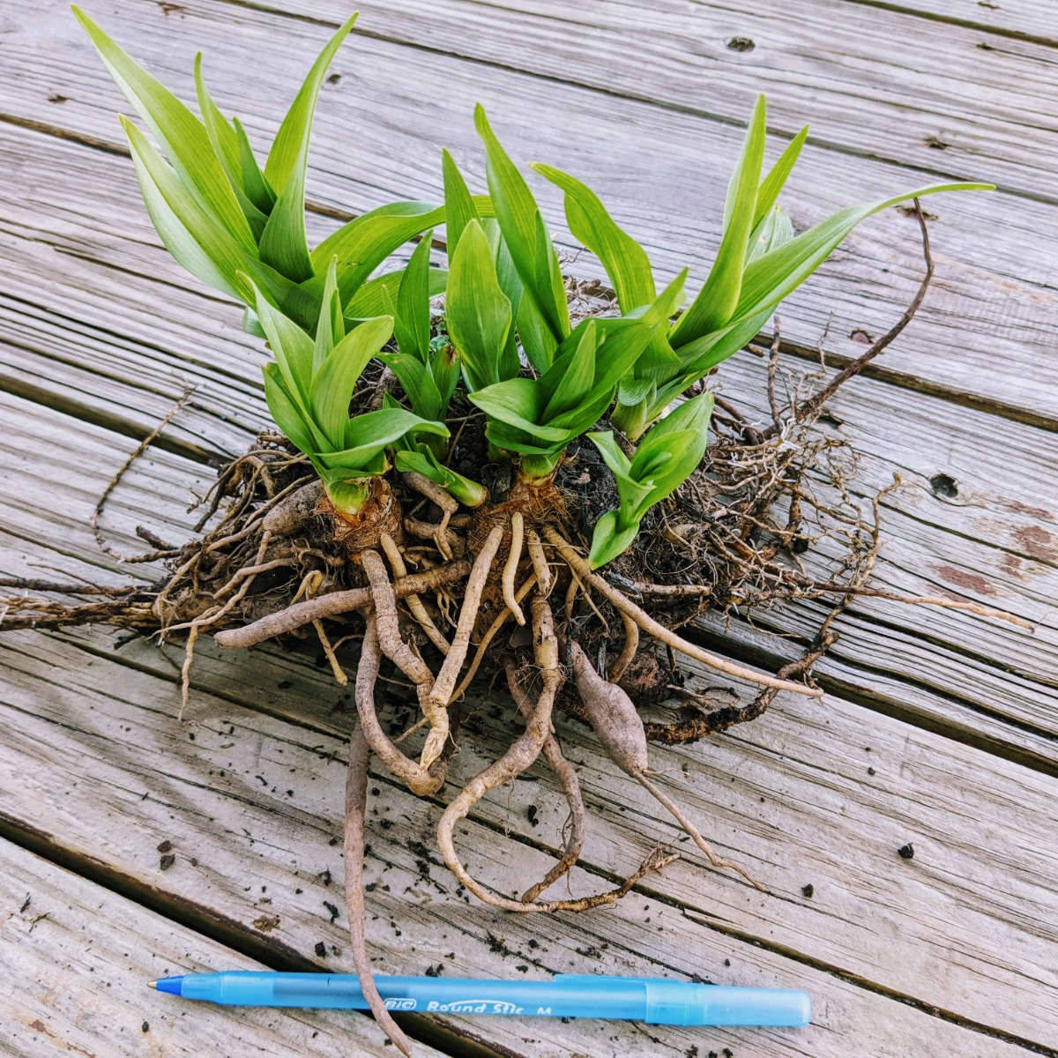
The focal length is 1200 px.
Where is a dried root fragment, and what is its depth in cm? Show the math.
Location: (630, 744)
Endpoints: (569, 644), (762, 890)
Apparent span = sqrt((762 - 569)**2 + (890 - 644)**2) = 313 px
Real span ~ 7.6 cm
Distance = focal length * real span / apparent span = 1200 * 7.6 / 313 = 29.1 cm
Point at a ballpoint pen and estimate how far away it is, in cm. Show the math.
Location: (510, 996)
Endpoints: (155, 986), (806, 1007)
Apparent span = sqrt((806 - 155)**2 + (1007 - 986)**2) = 651 px
Real span ~ 15.8 cm
Distance = focal length * real span / apparent span = 1200 * 15.8 / 651 = 29.1 cm
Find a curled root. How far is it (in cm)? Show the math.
Location: (513, 769)
Endpoints: (522, 909), (534, 598)
Apparent span = sqrt((534 - 522)**2 + (909 - 598)**2) = 311 px
Real span ~ 7.5 cm
Distance = focal length * real span / apparent span = 1200 * 7.5 / 311 = 28.9 cm
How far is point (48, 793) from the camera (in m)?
0.32
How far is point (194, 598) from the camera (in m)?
0.32
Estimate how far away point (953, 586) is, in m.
0.35
